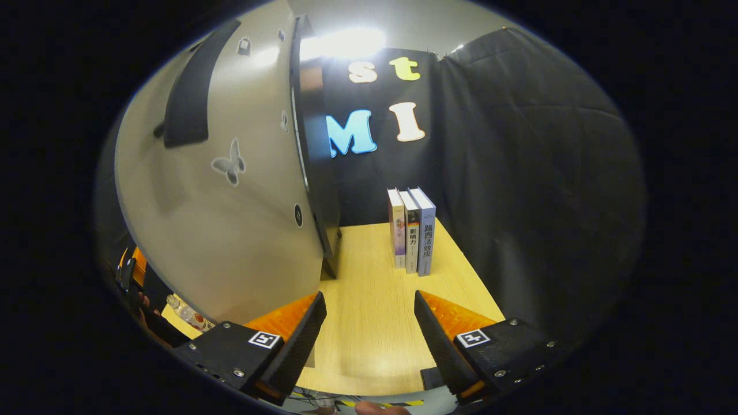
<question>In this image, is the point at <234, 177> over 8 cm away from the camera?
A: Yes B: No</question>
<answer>A</answer>
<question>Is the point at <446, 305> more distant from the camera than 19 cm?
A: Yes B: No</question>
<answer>B</answer>
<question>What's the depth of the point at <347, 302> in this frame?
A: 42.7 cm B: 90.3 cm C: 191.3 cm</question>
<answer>A</answer>
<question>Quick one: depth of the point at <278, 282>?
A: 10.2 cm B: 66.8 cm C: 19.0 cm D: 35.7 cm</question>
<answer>C</answer>
